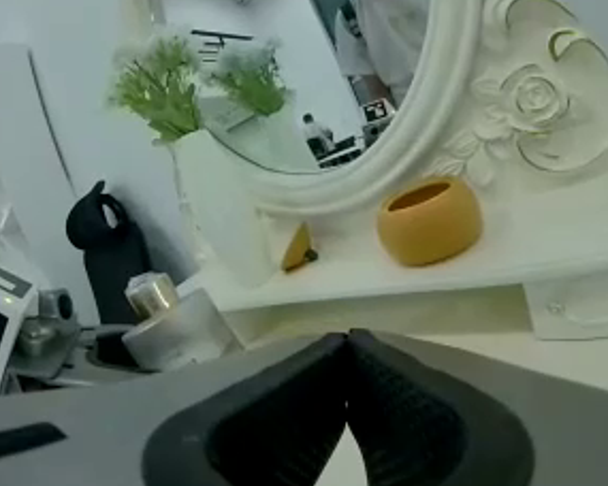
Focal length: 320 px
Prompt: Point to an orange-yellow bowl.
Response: x=432, y=220

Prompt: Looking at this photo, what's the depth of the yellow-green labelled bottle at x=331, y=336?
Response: Yellow-green labelled bottle not visible.

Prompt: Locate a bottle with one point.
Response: x=158, y=318

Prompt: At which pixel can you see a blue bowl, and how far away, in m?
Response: Not in this picture.

